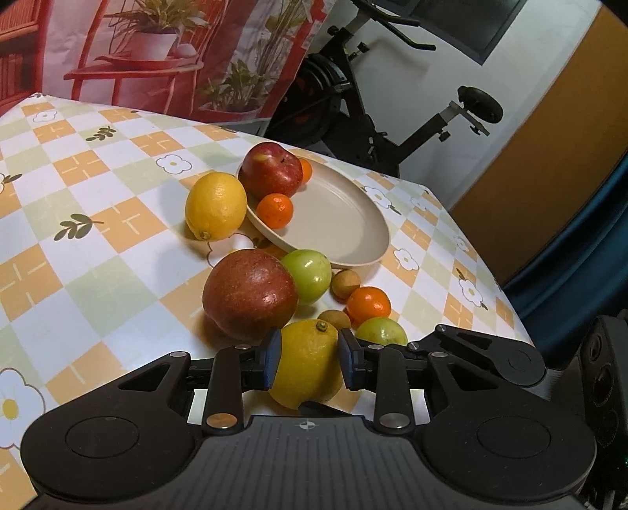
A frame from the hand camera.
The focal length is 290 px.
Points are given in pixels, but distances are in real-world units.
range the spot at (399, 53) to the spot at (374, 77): 201 millimetres
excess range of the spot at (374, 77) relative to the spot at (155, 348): 1098 millimetres
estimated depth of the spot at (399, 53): 1139 millimetres
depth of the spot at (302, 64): 1130 millimetres
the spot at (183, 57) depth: 653 millimetres
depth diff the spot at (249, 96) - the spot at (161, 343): 849 millimetres
